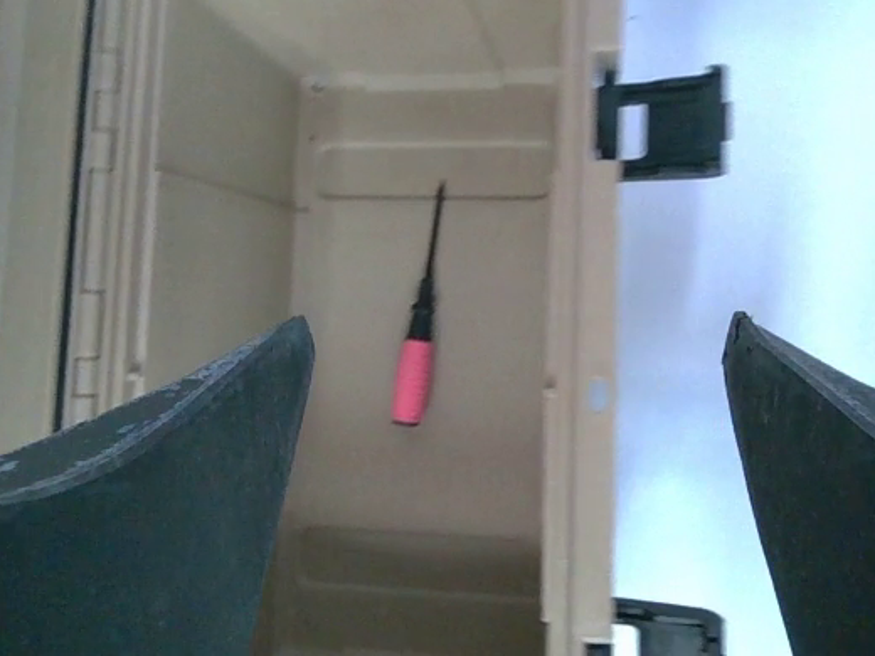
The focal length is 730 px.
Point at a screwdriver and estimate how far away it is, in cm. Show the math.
Location: (416, 352)
Edge pixels: (406, 424), (445, 185)
Apparent size = √((445 − 406)² + (424 − 185)²) = 242 px
Physical size ≈ 16.3 cm
Distance from the camera = focal length × physical size ÷ apparent size = 730 × 16.3 ÷ 242 = 49.2 cm
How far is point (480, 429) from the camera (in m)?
0.484
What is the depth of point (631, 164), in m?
0.362
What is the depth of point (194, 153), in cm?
38.8
